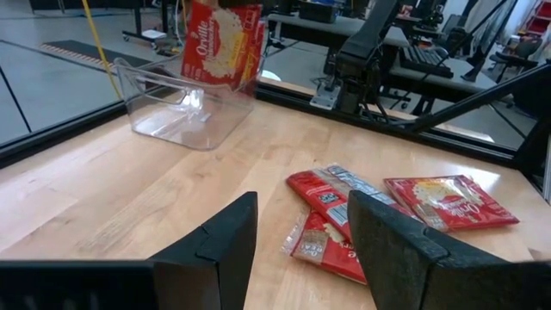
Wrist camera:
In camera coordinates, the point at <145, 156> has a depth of 39 centimeters.
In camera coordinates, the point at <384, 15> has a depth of 53 centimeters.
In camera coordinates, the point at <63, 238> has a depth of 26 centimeters.
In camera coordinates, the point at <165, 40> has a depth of 376 centimeters.
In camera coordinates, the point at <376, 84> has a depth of 58 centimeters.
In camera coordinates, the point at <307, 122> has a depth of 57 centimeters.
